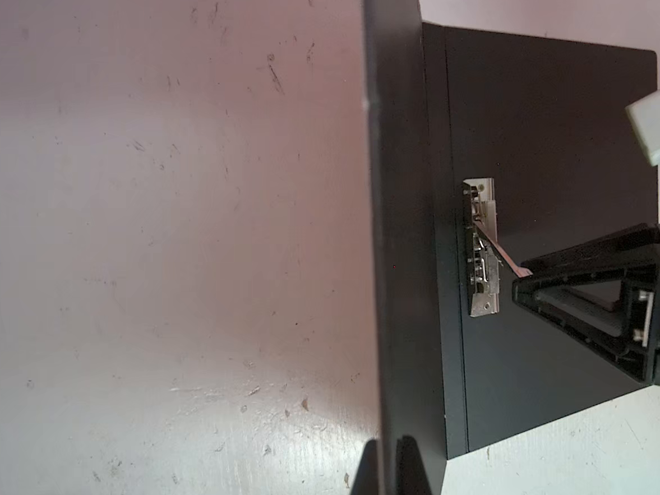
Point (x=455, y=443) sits 28.7cm from the camera.
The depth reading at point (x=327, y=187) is 25.2cm.
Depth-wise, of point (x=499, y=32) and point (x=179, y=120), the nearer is point (x=179, y=120).
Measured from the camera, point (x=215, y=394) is 24.2cm away.
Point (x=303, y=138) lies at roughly 24.7cm from the camera.
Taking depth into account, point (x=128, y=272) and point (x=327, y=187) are 12.3cm apart.
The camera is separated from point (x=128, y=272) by 22.8cm.
